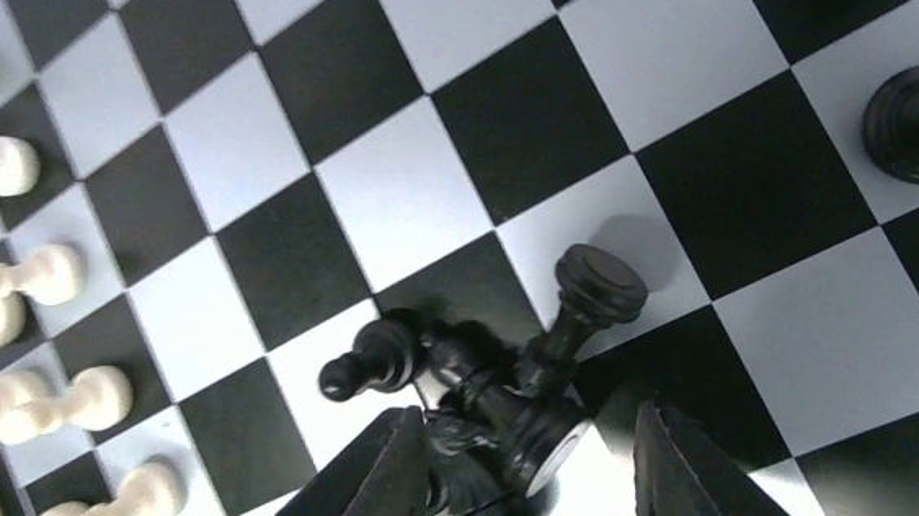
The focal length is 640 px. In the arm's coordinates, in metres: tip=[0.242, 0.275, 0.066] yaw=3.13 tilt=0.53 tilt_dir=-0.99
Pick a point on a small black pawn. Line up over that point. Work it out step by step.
Small black pawn: at (382, 363)
Going straight down, the gripper lands at: (567, 402)
Error right in the image ≈ -0.038 m
Error up in the image ≈ 0.005 m
Image right, in the arm's axes = (cos(yaw), sin(yaw)) = (cos(3.13), sin(3.13)) = (-1.000, 0.012)
Image up, in the arm's axes = (-sin(yaw), cos(yaw)) = (-0.012, -1.000)
Move = error right × image right + error up × image up = -0.038 × (-1.000, 0.012) + 0.005 × (-0.012, -1.000) = (0.038, -0.005) m
New position = tip + move = (0.242, 0.275) + (0.038, -0.005) = (0.280, 0.270) m
Length of the move = √(0.038² + (-0.005)²) = 0.038 m
Lined up before moving (within 0.02 m)? 0.038 ≥ 0.02, so no
